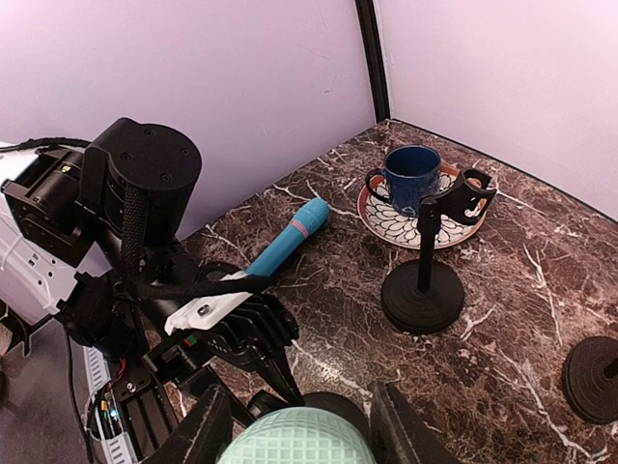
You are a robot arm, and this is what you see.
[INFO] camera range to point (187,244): 61 centimetres.
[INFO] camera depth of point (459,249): 45 centimetres.
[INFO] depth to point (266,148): 70 centimetres.
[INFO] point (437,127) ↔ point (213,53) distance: 51 centimetres.
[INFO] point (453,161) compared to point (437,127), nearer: Point (453,161).
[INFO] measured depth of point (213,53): 53 centimetres.
